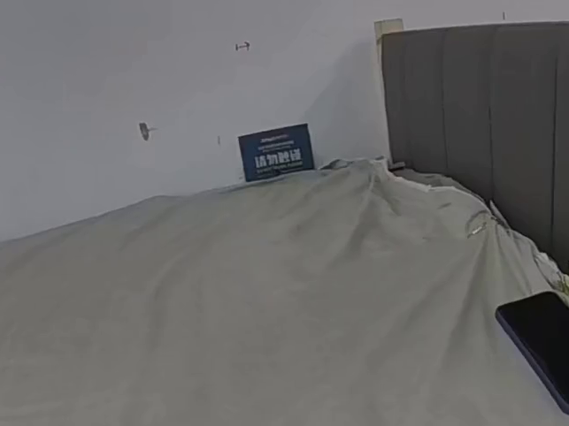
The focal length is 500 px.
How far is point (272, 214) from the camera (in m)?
0.927
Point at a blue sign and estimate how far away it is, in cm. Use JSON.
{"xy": [271, 151], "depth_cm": 123.6}
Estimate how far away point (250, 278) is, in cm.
70.0
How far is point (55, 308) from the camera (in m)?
0.728
